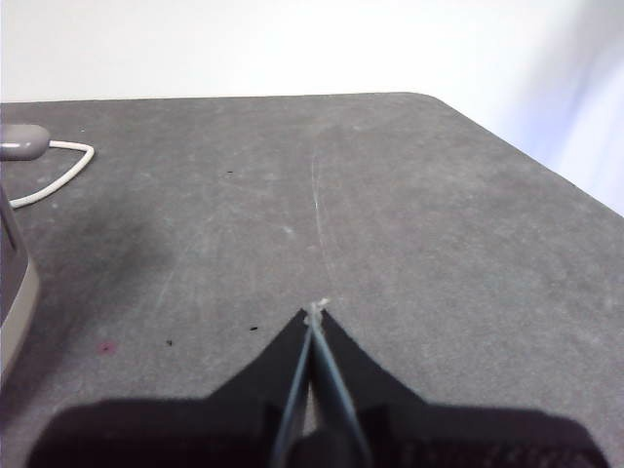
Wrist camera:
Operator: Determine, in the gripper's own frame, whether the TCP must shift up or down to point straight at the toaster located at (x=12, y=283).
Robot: Shift down.
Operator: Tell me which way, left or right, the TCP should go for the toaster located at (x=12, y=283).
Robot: Easy: left.
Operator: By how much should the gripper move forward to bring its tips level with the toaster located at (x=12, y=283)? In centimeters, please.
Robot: It's 10.0 cm.
